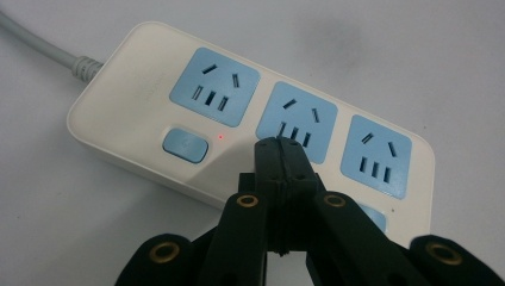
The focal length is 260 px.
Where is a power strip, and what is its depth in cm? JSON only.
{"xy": [179, 104], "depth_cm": 11.5}
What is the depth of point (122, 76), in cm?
11.4
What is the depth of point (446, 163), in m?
0.167
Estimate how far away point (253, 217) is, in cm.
6.5
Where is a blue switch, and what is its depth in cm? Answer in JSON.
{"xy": [185, 144], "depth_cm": 10.9}
